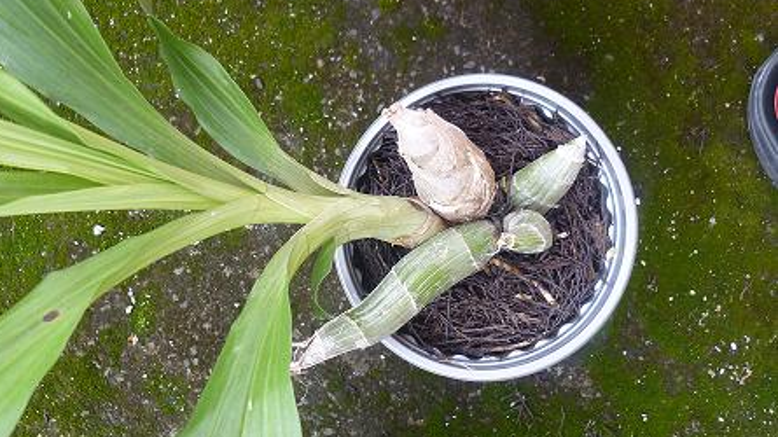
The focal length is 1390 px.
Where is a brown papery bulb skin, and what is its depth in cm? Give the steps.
Position in the image: (443, 165)
Endpoints: (397, 105), (483, 215)
Apparent size = sqrt((483 - 397)^2 + (215 - 105)^2) = 140 px
Real size ≈ 7.0 cm
Distance = focal length * real size / apparent size = 1390 * 7.0 / 140 = 69.5 cm
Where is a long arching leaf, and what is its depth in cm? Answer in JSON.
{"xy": [222, 102], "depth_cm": 68.6}
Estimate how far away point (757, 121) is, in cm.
88.2
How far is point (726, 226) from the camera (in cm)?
91.1
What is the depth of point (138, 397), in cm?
102.4
